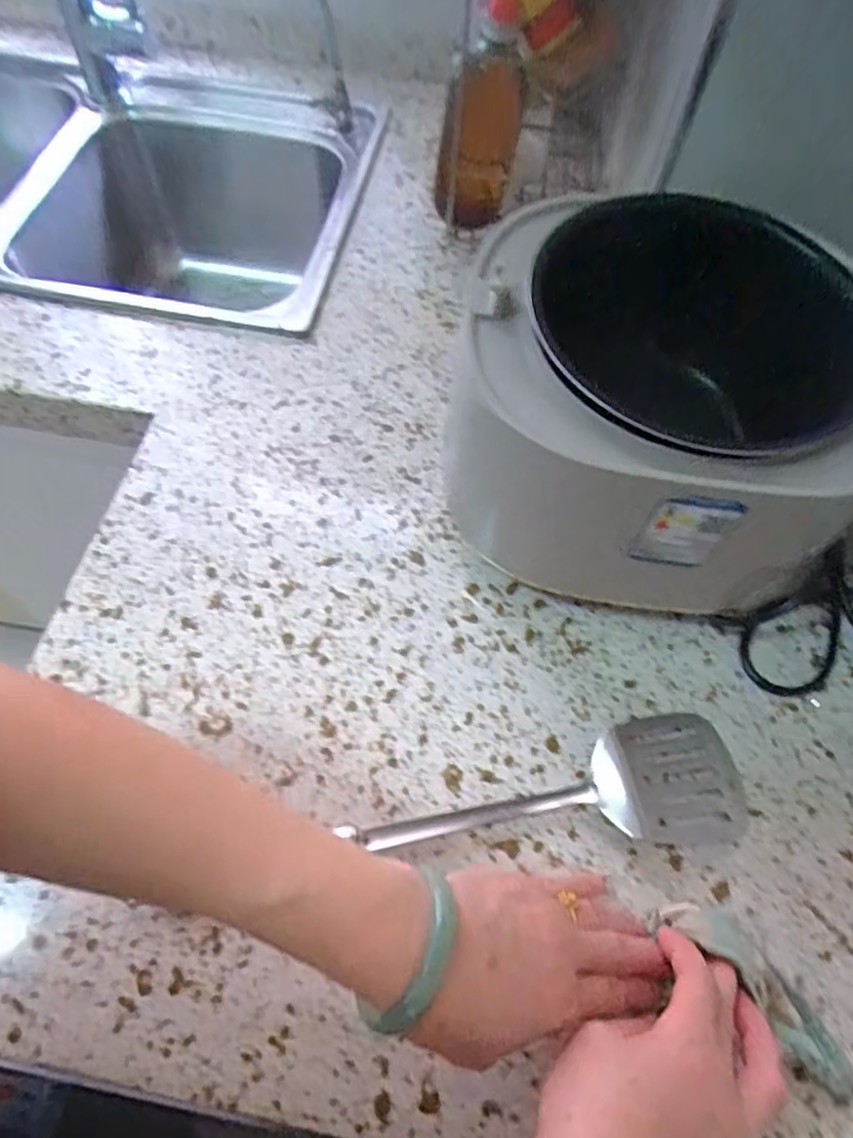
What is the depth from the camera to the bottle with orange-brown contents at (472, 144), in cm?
58.4
